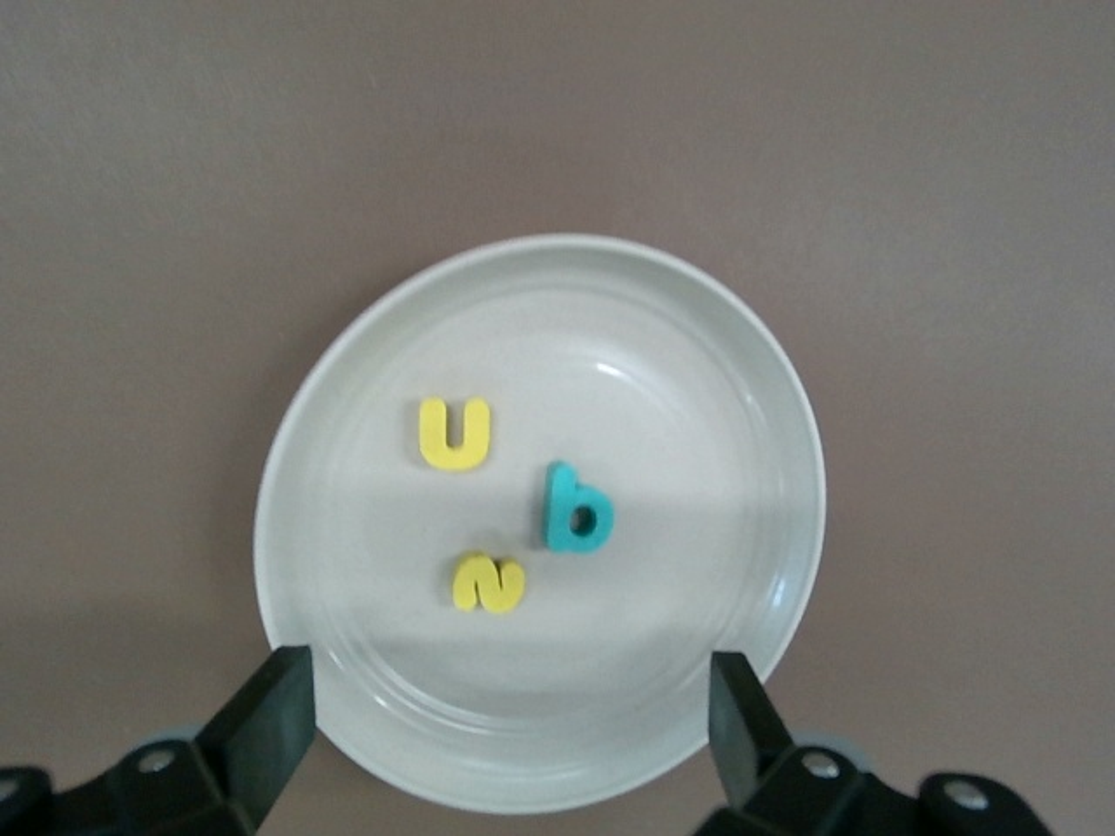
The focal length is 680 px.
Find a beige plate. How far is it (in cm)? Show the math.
Location: (697, 349)
Edge pixels: (333, 743), (743, 303)
Size in the image = sqrt((743 - 333)**2 + (743 - 303)**2) = 601 px
Physical size ~ 19.6 cm
Depth = focal length * physical size / size in the image = 680 * 19.6 / 601 = 22.2 cm
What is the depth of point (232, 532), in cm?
21.8
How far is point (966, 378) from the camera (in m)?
0.294
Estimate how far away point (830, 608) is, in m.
0.289
